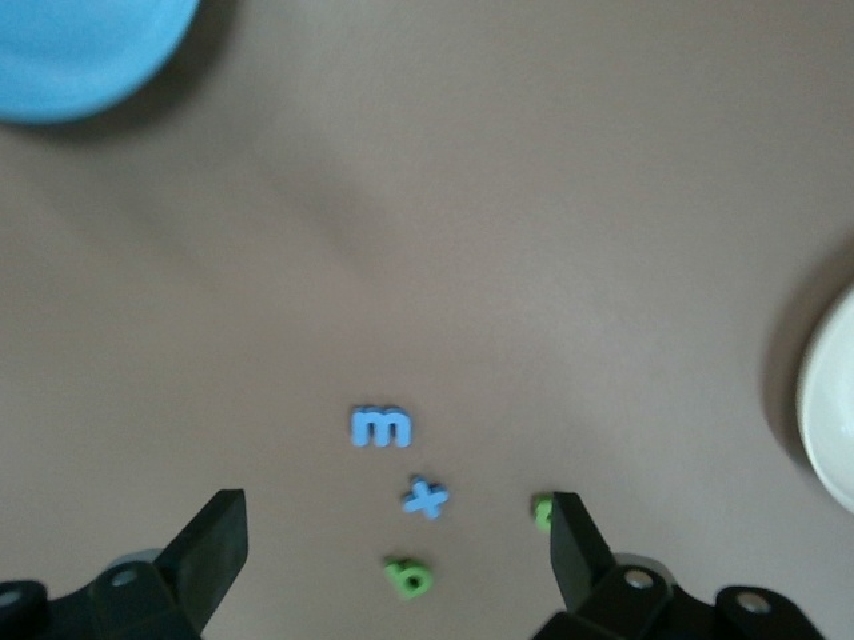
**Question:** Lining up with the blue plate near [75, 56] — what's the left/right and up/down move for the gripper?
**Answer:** Left: 17.4 cm / up: 19.2 cm.

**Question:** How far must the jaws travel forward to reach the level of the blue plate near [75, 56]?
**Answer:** About 11.8 cm.

